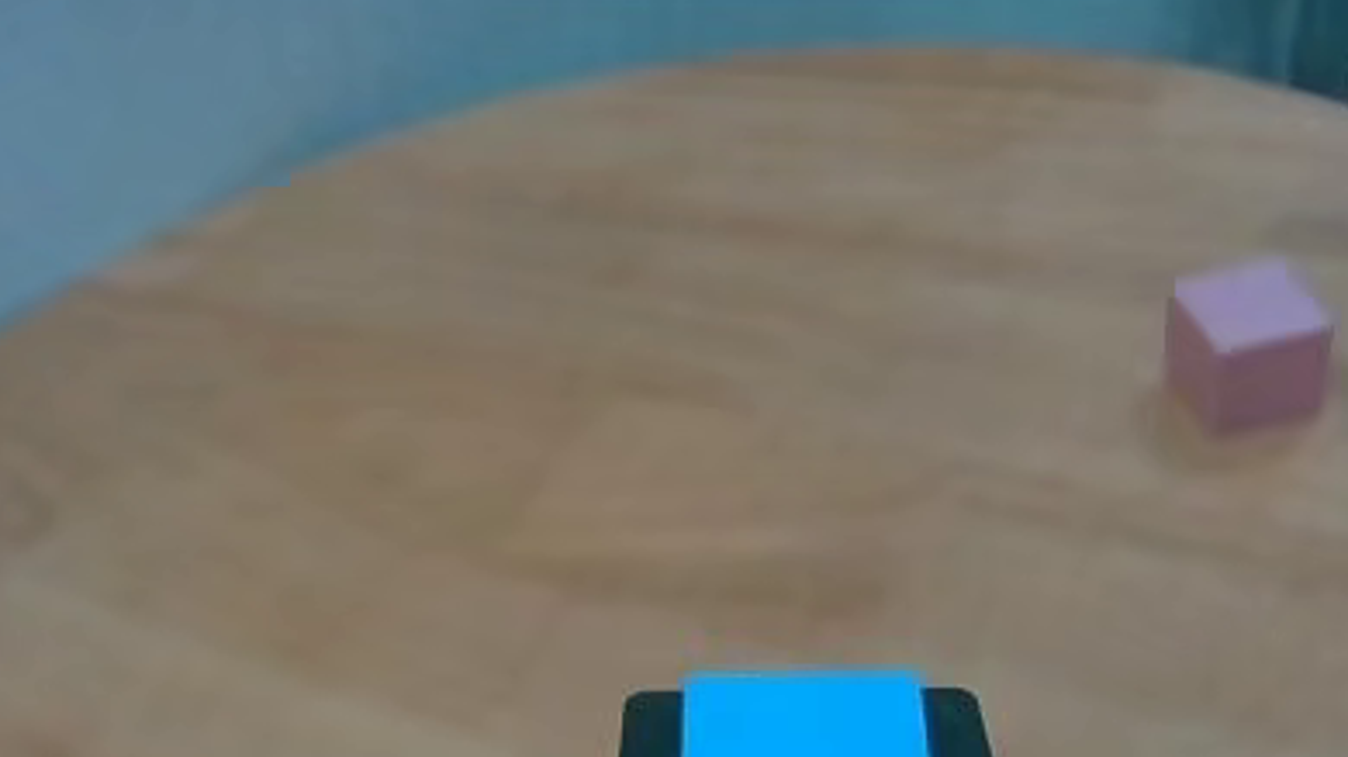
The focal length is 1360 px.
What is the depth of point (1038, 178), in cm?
45.8
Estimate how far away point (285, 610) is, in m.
0.353
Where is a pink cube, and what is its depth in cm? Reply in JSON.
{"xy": [1252, 333], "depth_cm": 33.3}
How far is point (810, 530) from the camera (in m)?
0.346
